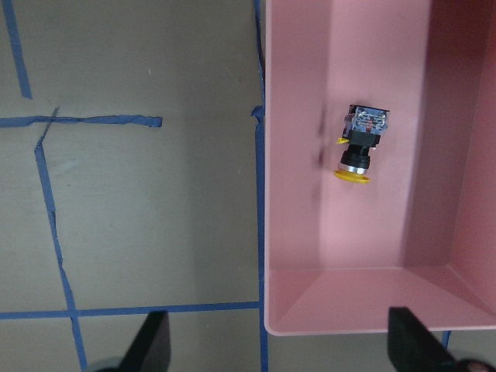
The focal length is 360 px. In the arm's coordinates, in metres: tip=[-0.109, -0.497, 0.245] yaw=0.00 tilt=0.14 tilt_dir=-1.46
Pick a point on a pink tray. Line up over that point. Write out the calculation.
Pink tray: pixel (404, 239)
Where the gripper would land: (256, 182)
Gap right in the picture ~ 0.171 m
Gap up in the picture ~ -0.074 m
Picture right, in the arm's axes = (cos(yaw), sin(yaw)) = (cos(0.00), sin(0.00)) = (1.000, 0.000)
Picture up, in the arm's axes = (-sin(yaw), cos(yaw)) = (0.000, 1.000)
Move = gap right * picture right + gap up * picture up = 0.171 * (1.000, 0.000) + (-0.074) * (0.000, 1.000) = (0.171, -0.074) m
Target = tip + move = (-0.109, -0.497) + (0.171, -0.074) = (0.062, -0.571) m
Distance to move = sqrt(0.171**2 + (-0.074)**2) = 0.186 m
Already lined up (within 0.02 m)? 0.186 >= 0.02, so no
